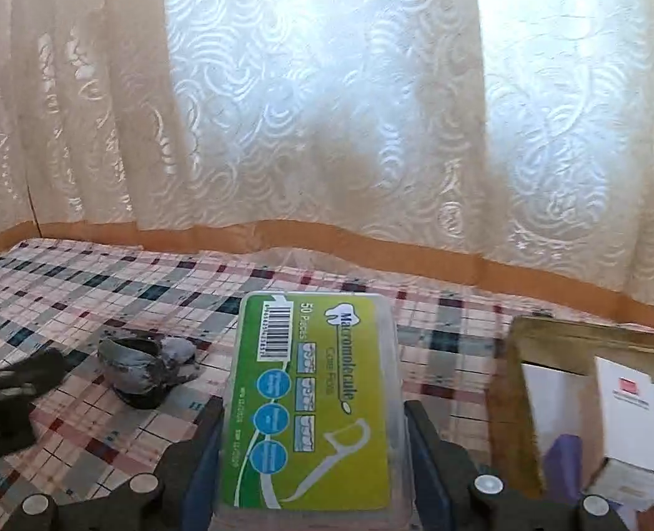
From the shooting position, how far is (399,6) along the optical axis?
0.233m

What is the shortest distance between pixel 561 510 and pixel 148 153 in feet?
1.343

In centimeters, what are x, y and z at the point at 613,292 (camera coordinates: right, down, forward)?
(26.5, 1.6, 28.3)

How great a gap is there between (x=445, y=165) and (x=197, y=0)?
252 millimetres

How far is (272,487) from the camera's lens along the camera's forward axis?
3.22 inches

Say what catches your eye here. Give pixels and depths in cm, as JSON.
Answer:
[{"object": "plaid bed", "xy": [59, 286], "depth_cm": 33.3}, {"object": "floss-pick box", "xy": [315, 404], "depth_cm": 9.8}, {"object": "open tin", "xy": [515, 380], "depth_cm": 16.6}]

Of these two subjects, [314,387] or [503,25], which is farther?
[503,25]

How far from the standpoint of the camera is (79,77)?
33.2cm

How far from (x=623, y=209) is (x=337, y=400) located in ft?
0.975

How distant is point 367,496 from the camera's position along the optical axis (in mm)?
80

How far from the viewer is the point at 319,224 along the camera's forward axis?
36.7 cm

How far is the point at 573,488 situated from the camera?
0.120 m

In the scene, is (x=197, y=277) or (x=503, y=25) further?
(x=197, y=277)

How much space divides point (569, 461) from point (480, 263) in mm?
209

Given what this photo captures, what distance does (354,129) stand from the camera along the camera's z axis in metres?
0.309

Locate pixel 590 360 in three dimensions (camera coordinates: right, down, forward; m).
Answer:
(0.174, 0.056, 0.204)

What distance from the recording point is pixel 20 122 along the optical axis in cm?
37.5

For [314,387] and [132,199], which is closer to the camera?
[314,387]
